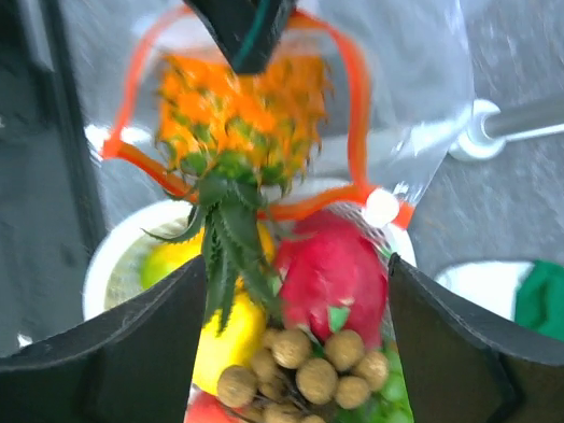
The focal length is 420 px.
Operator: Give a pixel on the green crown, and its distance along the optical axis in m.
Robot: <224, 233>, 0.239 m
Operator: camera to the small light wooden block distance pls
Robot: No small light wooden block in view.
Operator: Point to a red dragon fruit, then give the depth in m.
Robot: <326, 269>, 0.306 m
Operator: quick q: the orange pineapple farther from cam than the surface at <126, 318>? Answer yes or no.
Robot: Yes.
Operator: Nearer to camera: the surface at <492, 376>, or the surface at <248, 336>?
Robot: The surface at <492, 376>.
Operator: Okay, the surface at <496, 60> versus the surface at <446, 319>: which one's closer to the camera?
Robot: The surface at <446, 319>.
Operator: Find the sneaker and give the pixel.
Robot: No sneaker in view.
